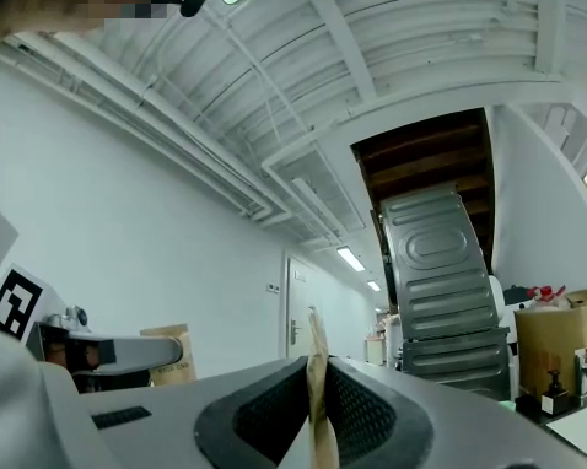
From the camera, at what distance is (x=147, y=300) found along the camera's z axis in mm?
1142

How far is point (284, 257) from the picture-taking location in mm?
2531

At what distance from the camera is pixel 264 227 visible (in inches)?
93.99

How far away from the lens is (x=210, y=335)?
1.407 metres

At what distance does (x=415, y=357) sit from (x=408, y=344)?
7.3cm

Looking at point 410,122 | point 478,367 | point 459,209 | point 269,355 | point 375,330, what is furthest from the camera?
point 375,330

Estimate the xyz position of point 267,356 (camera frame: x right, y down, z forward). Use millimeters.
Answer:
(-322, 1308, 1757)

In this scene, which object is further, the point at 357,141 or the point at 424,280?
the point at 357,141

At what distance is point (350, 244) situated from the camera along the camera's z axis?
3.017 metres

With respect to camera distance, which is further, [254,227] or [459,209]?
[254,227]

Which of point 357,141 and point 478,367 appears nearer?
point 478,367

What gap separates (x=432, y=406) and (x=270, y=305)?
7.156 feet

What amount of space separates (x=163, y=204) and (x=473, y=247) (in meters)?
2.161

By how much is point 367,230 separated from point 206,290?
86.23 inches

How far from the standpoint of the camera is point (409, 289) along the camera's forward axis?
0.776 m

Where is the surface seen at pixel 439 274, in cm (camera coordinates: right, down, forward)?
(70.1, 17.5, 71.9)

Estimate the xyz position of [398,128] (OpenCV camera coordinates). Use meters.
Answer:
(0.935, -1.029, 1.483)

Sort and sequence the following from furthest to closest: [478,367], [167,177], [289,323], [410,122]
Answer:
[289,323], [167,177], [410,122], [478,367]

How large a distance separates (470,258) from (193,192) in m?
2.177

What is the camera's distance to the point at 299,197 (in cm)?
197.2

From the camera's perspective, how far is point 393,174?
1.617m

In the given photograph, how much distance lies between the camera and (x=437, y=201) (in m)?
0.872

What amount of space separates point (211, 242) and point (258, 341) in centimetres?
111.8
